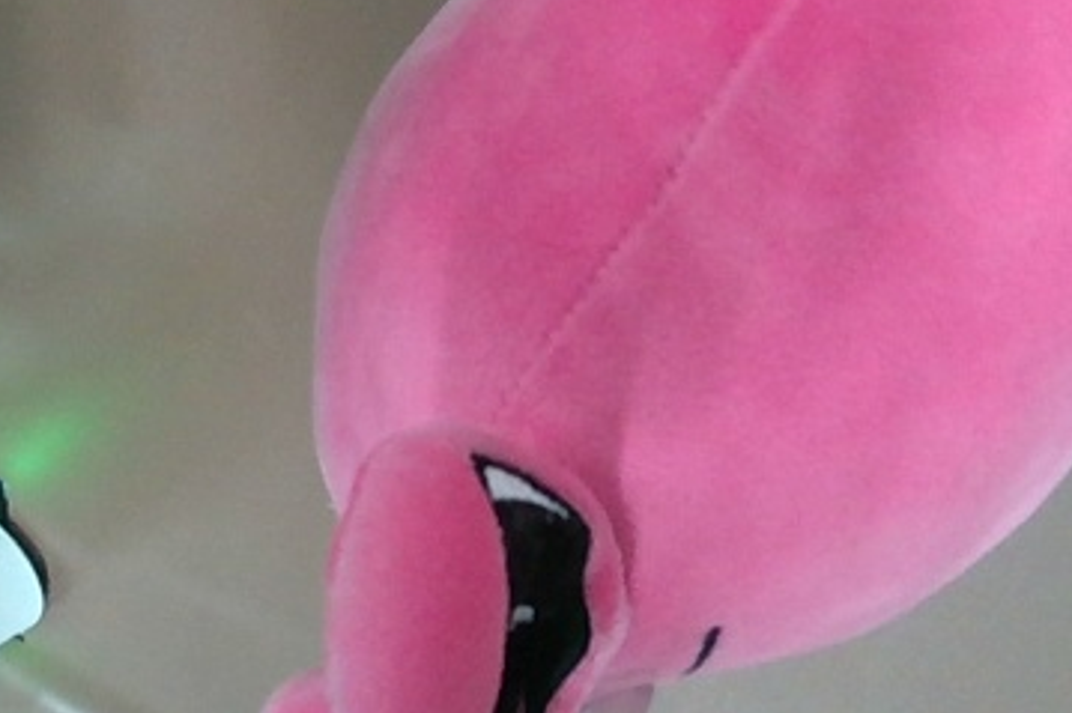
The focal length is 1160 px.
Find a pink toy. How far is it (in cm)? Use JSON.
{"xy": [748, 228], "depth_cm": 15.9}
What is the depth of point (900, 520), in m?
0.17
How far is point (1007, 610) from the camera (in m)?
0.54
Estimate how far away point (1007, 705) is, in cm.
57.0
